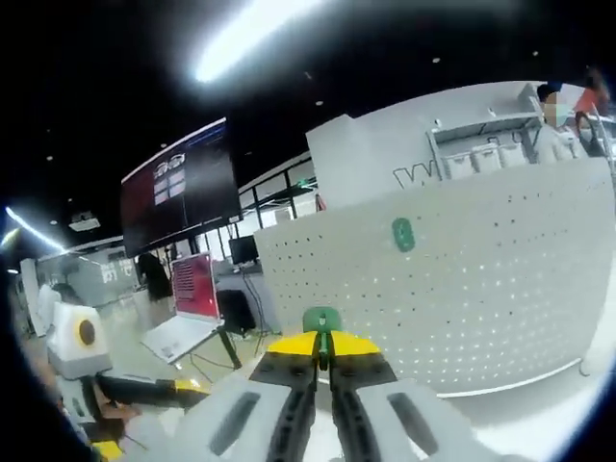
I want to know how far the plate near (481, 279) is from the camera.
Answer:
About 203 millimetres.
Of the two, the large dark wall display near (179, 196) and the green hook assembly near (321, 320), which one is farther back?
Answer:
The large dark wall display.
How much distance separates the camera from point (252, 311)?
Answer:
About 2500 millimetres.
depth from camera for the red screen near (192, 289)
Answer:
About 646 millimetres.
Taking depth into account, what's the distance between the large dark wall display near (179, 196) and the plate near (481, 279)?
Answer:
About 777 millimetres.
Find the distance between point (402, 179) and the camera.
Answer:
About 2508 millimetres.
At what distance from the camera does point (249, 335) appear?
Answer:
About 2310 millimetres.
